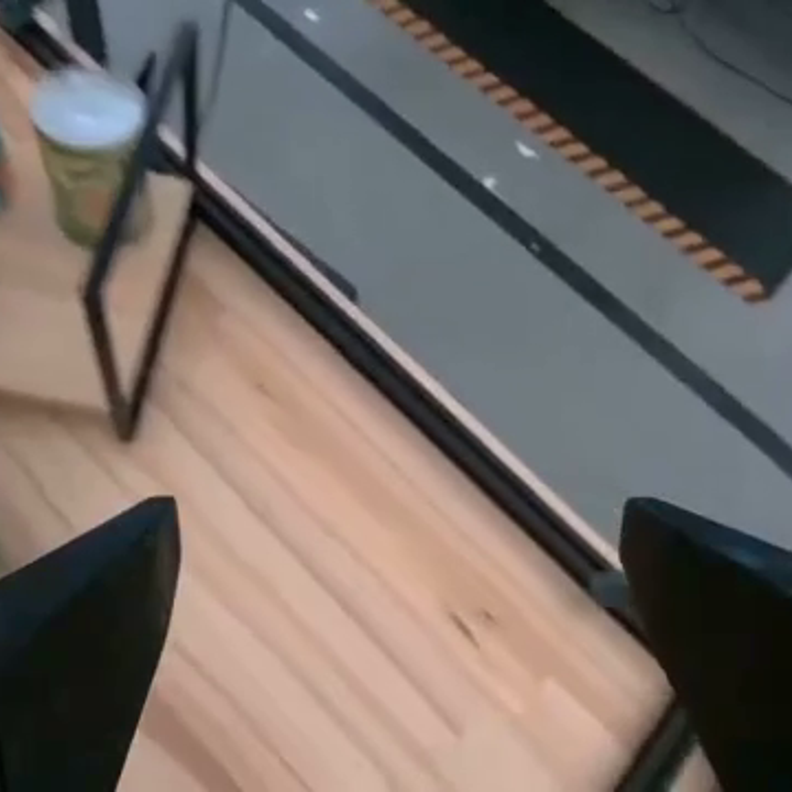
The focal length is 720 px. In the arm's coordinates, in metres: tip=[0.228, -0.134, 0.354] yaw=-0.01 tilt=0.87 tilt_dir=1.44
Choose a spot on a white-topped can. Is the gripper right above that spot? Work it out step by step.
White-topped can: at (89, 106)
Where the gripper would land: (274, 725)
Offset right in the picture ≈ -0.138 m
Offset up in the picture ≈ 0.328 m
Picture right, in the arm's axes = (cos(yaw), sin(yaw)) = (cos(-0.01), sin(-0.01)) = (1.000, -0.010)
Picture up, in the arm's axes = (-sin(yaw), cos(yaw)) = (0.010, 1.000)
Move = offset right · picture right + offset up · picture up = -0.138 · (1.000, -0.010) + 0.328 · (0.010, 1.000) = (-0.135, 0.329) m
Goal = tip + move = (0.228, -0.134) + (-0.135, 0.329) = (0.093, 0.195) m
Distance to move = √((-0.135)² + 0.329²) = 0.356 m
Lined up (within 0.02 m)? 0.356 ≥ 0.02, so no
